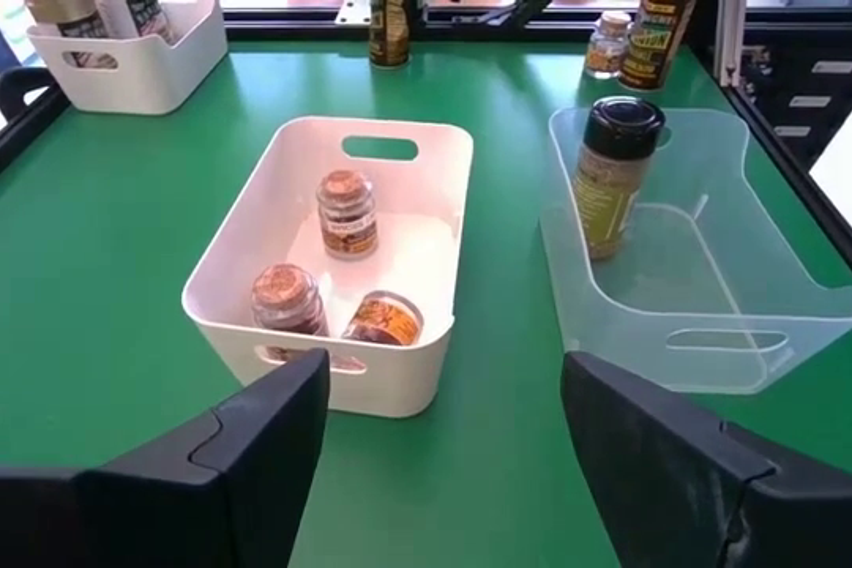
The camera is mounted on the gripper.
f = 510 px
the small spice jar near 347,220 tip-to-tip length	6.4 cm
